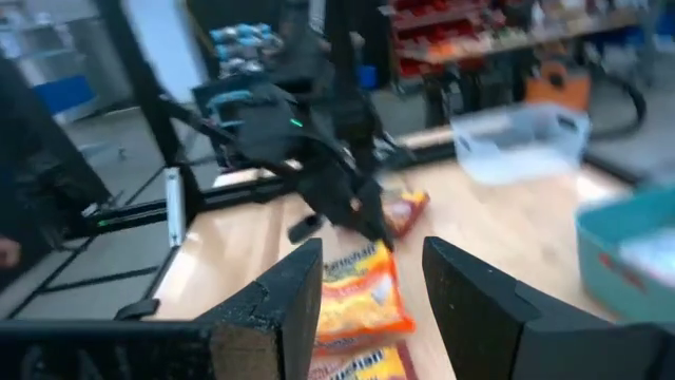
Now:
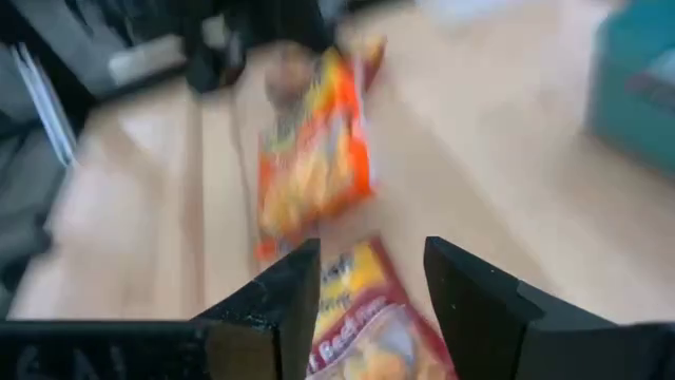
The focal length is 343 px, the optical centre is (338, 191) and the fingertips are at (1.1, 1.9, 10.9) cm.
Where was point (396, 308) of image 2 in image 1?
out of view
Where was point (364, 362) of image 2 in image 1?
out of view
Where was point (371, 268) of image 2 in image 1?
[396, 363]
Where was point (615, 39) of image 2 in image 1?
[587, 225]
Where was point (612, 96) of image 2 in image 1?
[594, 265]
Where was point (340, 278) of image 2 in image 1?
[372, 365]
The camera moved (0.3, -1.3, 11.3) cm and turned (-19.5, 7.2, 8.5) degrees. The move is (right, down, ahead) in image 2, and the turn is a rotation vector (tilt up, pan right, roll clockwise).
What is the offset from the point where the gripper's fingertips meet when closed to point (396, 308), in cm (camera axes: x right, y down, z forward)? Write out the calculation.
Same point in image 1: out of view, so can't triangulate
Estimated depth ≈ 20.9 cm
Right of the camera = (x − centre x) × depth ÷ focal length = (396 − 338) × 20.9 ÷ 343 = 3.5 cm
Down from the camera = (y − centre y) × depth ÷ focal length = (308 − 191) × 20.9 ÷ 343 = 7.1 cm
Offset = (right, down, depth) − fingertips = (3.5, 7.1, 20.9) − (1.1, 1.9, 10.9) = (2.4, 5.2, 10.0) cm
Is that point where the fingertips would close? no
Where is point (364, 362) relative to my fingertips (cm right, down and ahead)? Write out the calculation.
Same point in image 1: out of view, so can't triangulate
Estimated depth ≈ 19.8 cm
Right of the camera = (x − centre x) × depth ÷ focal length = (364 − 338) × 19.8 ÷ 343 = 1.5 cm
Down from the camera = (y − centre y) × depth ÷ focal length = (362 − 191) × 19.8 ÷ 343 = 9.9 cm
Offset = (right, down, depth) − fingertips = (1.5, 9.9, 19.8) − (1.1, 1.9, 10.9) = (0.4, 8.0, 8.9) cm
Is that point where the fingertips would close? no
